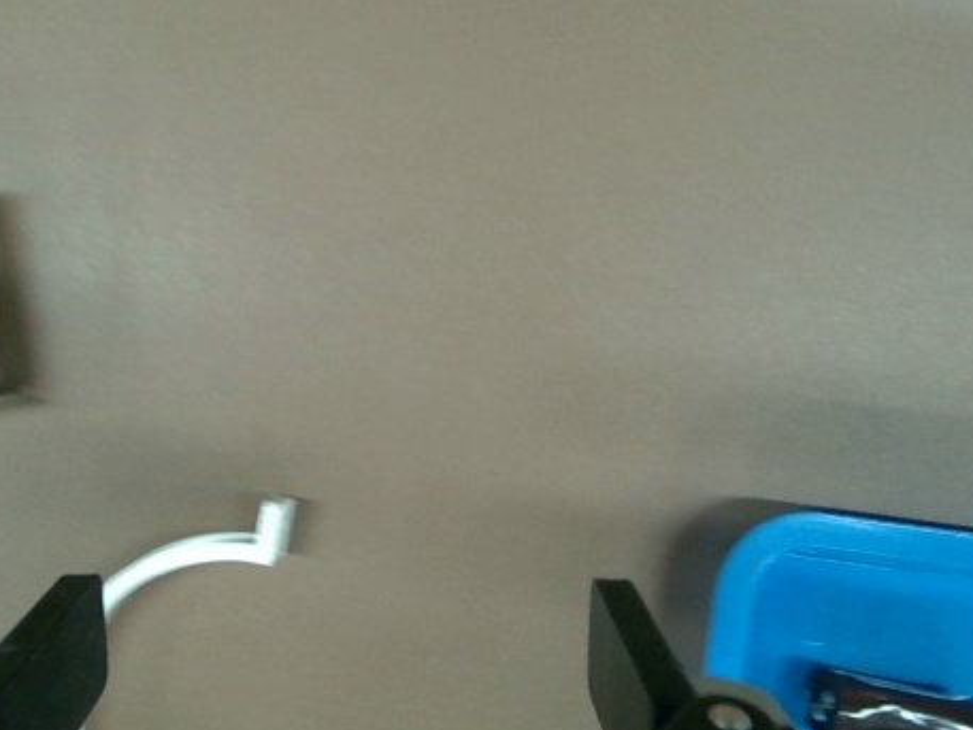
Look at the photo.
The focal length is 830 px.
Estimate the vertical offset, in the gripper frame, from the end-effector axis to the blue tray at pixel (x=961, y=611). 78 mm down
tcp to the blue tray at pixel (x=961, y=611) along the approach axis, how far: 171 mm
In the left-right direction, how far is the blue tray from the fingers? 244 mm to the right
